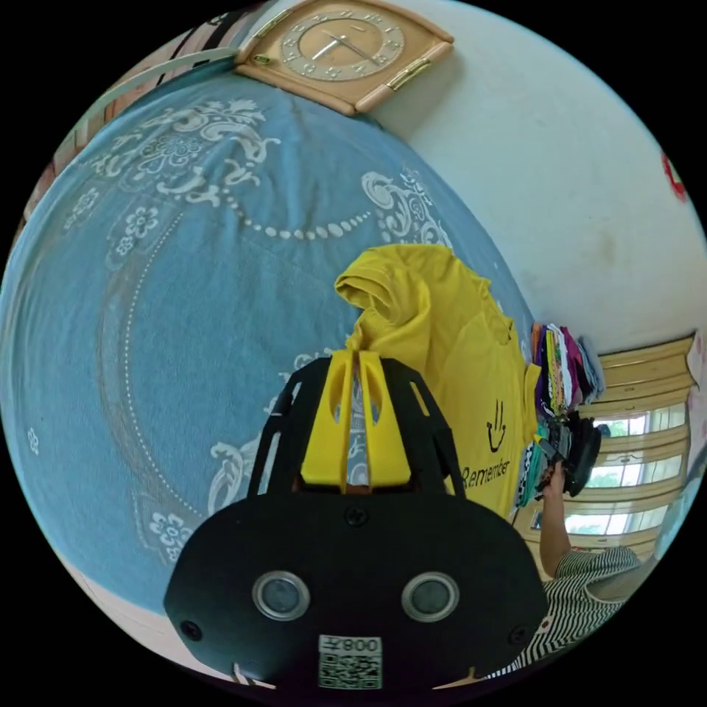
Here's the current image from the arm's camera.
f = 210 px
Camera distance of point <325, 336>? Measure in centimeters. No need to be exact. 26 cm
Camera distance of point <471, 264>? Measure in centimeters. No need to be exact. 54 cm
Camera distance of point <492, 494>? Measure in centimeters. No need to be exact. 50 cm
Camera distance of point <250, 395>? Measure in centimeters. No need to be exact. 20 cm
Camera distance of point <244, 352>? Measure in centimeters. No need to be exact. 20 cm
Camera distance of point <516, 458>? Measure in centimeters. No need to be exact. 65 cm
